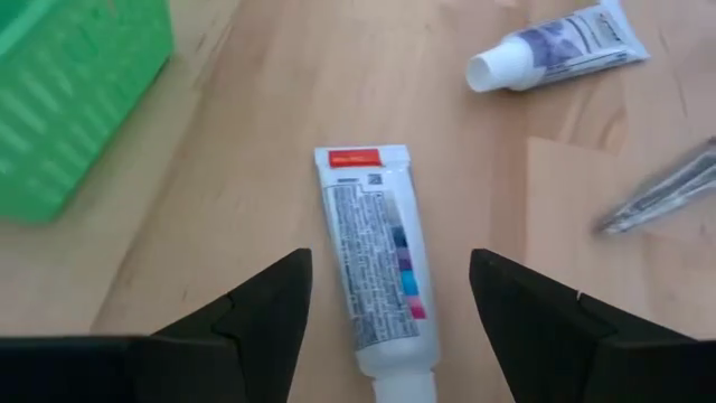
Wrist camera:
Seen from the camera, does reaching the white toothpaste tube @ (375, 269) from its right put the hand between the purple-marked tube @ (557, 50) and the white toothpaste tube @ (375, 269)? yes
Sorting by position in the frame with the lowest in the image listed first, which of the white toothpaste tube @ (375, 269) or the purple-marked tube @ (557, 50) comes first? the white toothpaste tube
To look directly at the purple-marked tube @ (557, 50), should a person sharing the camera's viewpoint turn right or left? right
